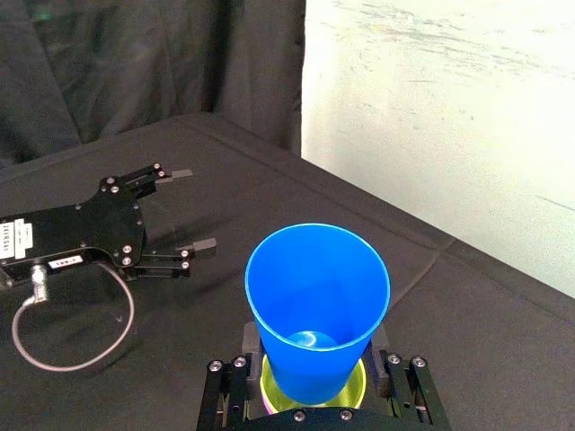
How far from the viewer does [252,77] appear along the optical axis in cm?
79.2

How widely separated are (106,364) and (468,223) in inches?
26.78

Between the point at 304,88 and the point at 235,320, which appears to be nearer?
the point at 235,320

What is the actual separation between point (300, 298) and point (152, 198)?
39.7 cm

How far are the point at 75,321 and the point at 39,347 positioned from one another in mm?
35

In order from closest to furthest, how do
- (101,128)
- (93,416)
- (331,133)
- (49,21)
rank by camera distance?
(93,416) < (49,21) < (101,128) < (331,133)

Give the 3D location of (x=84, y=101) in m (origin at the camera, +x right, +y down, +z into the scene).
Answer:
(-0.370, -0.216, 0.630)

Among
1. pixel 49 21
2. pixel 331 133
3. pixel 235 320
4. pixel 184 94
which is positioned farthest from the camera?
pixel 331 133

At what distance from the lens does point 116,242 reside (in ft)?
0.88

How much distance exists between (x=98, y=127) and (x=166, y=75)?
0.17 m

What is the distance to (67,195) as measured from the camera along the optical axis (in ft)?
1.70

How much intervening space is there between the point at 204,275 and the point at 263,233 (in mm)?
95

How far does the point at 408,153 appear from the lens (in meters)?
0.76

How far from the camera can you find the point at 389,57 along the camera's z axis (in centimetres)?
70.0

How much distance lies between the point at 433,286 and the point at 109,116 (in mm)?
637

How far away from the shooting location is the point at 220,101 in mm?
813

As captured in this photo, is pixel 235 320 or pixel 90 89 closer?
pixel 235 320

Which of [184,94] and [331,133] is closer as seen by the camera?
[184,94]

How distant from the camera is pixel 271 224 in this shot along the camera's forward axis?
470mm

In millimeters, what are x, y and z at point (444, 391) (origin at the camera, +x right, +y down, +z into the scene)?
(130, 145, 298)

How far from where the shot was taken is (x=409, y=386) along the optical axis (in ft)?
0.47

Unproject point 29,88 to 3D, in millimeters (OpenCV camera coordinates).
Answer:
(-424, -216, 568)

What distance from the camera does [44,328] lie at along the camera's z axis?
1.126ft
